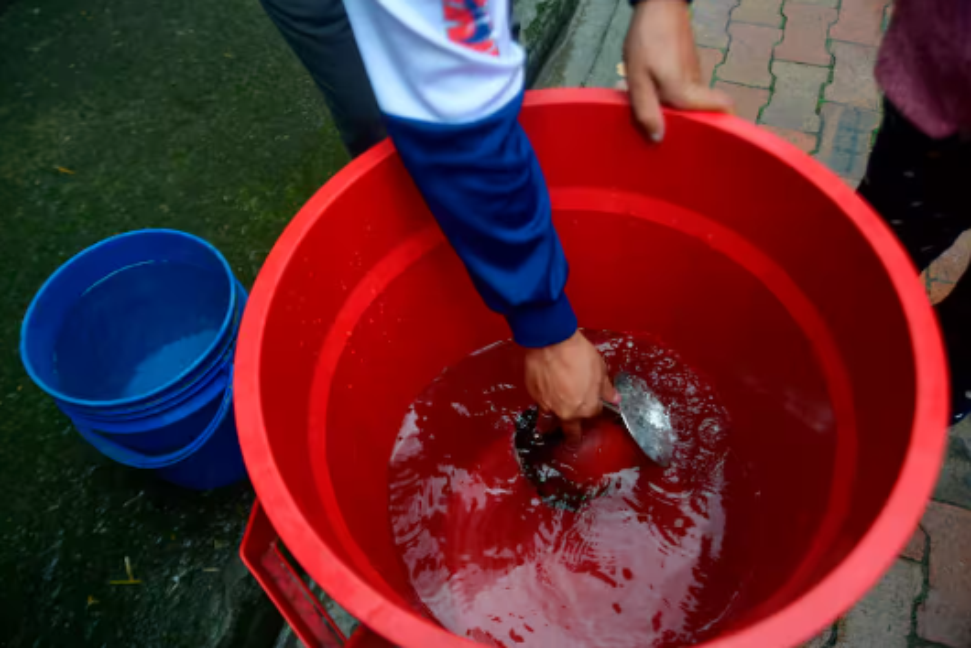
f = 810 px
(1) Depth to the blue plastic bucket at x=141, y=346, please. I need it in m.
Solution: 1.269 metres
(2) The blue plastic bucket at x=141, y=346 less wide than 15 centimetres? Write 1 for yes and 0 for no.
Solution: 0
